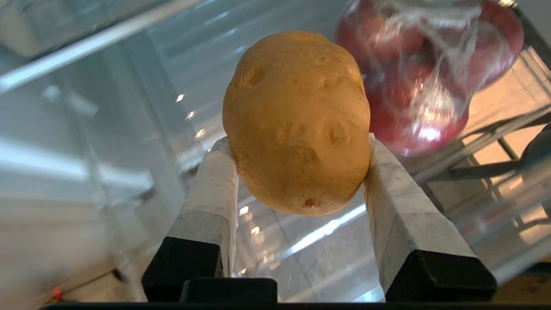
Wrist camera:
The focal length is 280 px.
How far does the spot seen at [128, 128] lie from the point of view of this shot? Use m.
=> 0.240 meters
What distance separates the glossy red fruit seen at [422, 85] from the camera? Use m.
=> 0.210 meters
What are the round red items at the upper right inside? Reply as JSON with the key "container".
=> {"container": "clear plastic bag"}
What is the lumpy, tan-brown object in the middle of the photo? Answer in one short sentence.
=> It is a potato.
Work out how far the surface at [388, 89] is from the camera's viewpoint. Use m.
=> 0.215 meters
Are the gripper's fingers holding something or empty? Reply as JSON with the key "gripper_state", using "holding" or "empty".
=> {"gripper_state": "holding"}
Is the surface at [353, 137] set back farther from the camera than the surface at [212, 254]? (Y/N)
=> Y
